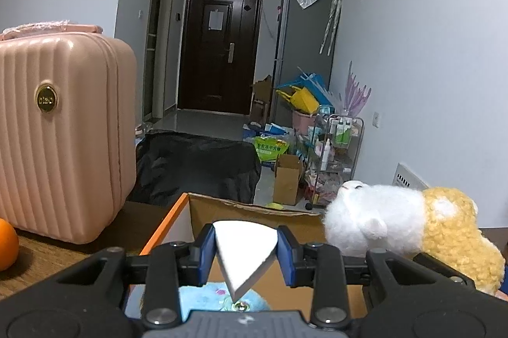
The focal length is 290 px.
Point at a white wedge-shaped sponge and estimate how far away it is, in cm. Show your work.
Location: (245, 245)
Endpoints: (219, 262), (274, 254)
Apparent size = sqrt((274 - 219)^2 + (262 - 254)^2) = 56 px
Real size ≈ 2.6 cm
Distance = focal length * real size / apparent size = 290 * 2.6 / 56 = 13.5 cm
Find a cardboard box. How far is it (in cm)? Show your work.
Location: (288, 168)
Endpoints: (275, 178), (299, 181)
Apparent size = sqrt((299 - 275)^2 + (181 - 178)^2) = 24 px
Real size ≈ 16.7 cm
Distance = focal length * real size / apparent size = 290 * 16.7 / 24 = 201.8 cm
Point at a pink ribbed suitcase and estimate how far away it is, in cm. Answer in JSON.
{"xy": [36, 114], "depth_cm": 22.2}
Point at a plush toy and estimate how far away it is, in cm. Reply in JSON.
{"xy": [409, 222], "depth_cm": 15.5}
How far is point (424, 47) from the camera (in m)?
1.068
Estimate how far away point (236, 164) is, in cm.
107.6
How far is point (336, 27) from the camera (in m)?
2.498
